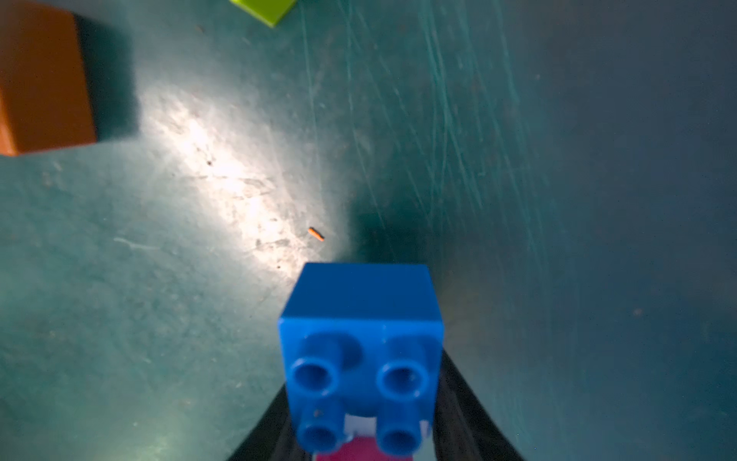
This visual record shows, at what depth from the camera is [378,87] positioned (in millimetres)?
70

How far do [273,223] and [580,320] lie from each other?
0.114m

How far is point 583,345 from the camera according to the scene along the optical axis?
98 millimetres

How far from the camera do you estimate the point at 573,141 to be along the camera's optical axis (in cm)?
7.4

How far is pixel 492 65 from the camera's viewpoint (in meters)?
0.068

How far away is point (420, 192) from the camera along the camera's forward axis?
0.262 ft

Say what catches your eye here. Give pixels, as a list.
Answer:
- tucked pink brick (351, 450)
- dark blue brick (360, 303)

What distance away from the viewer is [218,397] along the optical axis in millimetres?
114

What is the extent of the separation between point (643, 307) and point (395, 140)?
0.343 feet

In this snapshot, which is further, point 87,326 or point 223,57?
point 87,326

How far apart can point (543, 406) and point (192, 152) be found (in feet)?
0.527

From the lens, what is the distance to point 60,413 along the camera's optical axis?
12.1 cm

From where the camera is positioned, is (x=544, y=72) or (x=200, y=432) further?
(x=200, y=432)

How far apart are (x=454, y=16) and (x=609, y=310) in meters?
0.105

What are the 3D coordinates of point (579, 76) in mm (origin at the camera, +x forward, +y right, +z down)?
(68, 56, -36)

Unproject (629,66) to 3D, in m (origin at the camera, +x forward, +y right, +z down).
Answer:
(0.067, 0.069, -0.038)

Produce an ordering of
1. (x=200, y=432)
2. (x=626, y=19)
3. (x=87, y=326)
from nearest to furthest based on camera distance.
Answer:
(x=626, y=19), (x=87, y=326), (x=200, y=432)

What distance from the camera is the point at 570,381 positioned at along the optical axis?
10.5 cm
